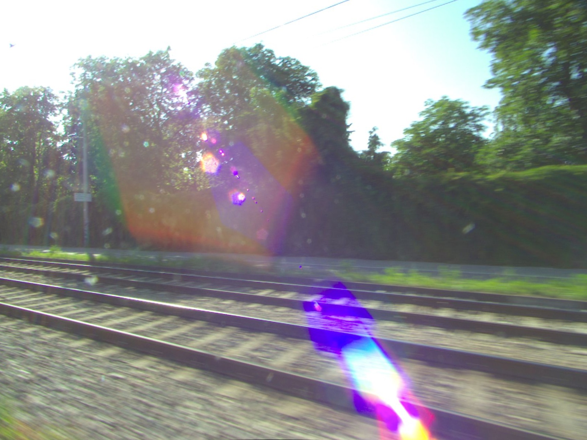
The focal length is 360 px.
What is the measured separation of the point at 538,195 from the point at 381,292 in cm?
679

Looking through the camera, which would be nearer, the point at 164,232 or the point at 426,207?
the point at 426,207

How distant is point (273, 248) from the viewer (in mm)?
15914

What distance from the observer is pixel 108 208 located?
21.0 meters

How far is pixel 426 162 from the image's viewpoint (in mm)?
19506

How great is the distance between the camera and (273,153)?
56.0 ft

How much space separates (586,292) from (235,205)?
1291 centimetres

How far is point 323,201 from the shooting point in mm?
14676

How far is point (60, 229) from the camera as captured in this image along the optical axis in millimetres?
24468

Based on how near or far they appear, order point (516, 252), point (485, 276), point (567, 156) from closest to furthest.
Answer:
1. point (485, 276)
2. point (516, 252)
3. point (567, 156)

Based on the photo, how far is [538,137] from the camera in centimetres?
1594

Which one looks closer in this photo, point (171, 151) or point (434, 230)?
point (434, 230)

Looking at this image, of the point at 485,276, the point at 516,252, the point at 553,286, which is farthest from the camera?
the point at 516,252

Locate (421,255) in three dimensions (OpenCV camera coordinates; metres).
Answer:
(4.52, 1.21, 13.05)

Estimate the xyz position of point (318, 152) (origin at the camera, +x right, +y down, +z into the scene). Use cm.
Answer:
(102, -271, 1516)

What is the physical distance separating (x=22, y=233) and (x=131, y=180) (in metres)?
13.3

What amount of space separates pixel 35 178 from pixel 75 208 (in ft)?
54.2

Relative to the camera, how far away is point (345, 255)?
14.4 meters

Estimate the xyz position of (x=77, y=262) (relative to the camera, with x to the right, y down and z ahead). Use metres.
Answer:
(-8.87, 1.68, 14.26)

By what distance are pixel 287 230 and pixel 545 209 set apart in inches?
352

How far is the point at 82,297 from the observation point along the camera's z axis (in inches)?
296

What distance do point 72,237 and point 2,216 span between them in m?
10.6

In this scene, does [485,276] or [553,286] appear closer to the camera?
[553,286]
